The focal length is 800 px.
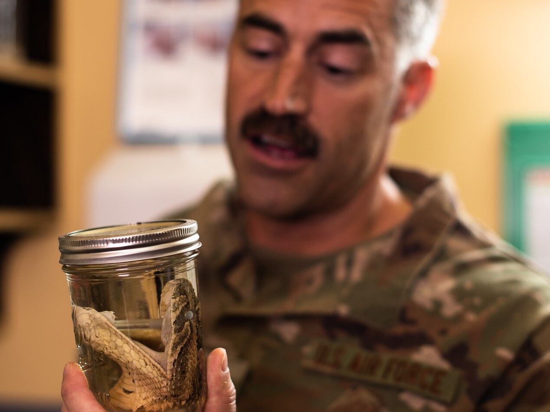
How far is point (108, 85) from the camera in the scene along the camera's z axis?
195 cm

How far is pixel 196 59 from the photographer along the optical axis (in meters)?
1.83

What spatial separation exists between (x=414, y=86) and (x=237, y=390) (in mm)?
530

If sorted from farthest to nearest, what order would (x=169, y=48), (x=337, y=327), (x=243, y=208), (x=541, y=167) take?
(x=169, y=48) → (x=541, y=167) → (x=243, y=208) → (x=337, y=327)

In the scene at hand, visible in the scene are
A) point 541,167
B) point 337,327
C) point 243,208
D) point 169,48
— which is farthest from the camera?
point 169,48

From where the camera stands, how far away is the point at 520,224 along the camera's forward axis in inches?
61.2

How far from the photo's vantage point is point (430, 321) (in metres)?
1.03

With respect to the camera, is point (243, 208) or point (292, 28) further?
point (243, 208)

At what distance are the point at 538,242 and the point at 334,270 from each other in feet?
1.98

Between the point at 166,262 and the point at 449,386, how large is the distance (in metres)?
0.48

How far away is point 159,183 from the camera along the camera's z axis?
5.59 ft

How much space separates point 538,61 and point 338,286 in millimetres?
770

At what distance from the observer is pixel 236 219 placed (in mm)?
1271

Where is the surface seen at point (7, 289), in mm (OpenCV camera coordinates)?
(-676, 211, 2055)

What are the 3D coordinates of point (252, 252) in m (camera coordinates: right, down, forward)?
(-0.03, 0.07, 1.22)

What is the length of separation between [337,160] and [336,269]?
0.50ft

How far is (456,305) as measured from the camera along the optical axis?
3.38 ft

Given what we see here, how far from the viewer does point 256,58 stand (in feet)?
3.56

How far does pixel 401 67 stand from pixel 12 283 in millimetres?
1288

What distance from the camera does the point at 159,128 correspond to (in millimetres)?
1842

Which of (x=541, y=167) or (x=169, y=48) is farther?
(x=169, y=48)

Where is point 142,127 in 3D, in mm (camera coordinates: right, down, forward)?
(-306, -181, 1856)
